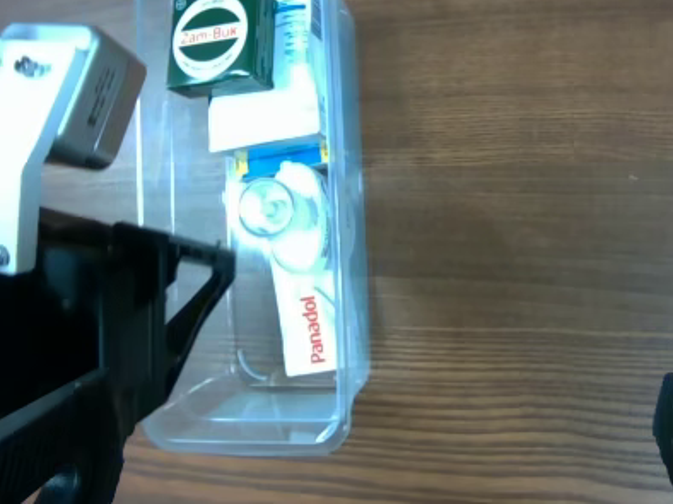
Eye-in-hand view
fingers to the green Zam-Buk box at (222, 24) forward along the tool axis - 28.4 centimeters
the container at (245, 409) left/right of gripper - left
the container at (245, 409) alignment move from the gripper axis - 11.1 centimeters to the left, 22.0 centimeters down
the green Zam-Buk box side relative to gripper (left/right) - left
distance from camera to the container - 37.9 centimeters
